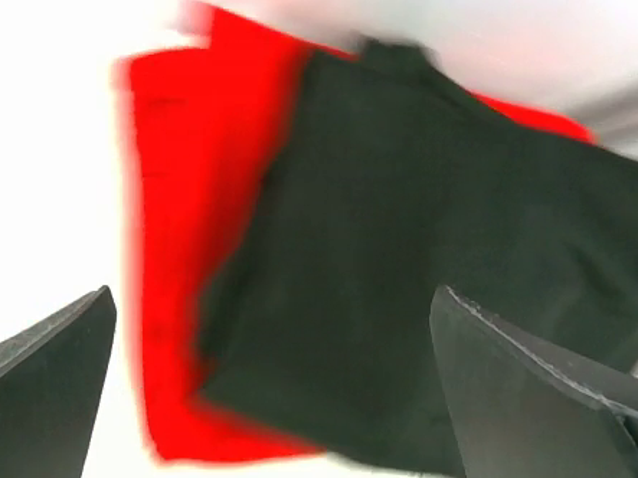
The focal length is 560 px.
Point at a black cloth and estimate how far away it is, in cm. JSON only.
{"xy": [403, 190], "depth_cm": 27.0}
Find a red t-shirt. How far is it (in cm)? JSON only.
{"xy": [212, 105], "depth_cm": 26.0}
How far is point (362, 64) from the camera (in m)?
0.286
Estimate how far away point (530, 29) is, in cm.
29.3
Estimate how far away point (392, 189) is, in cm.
26.9
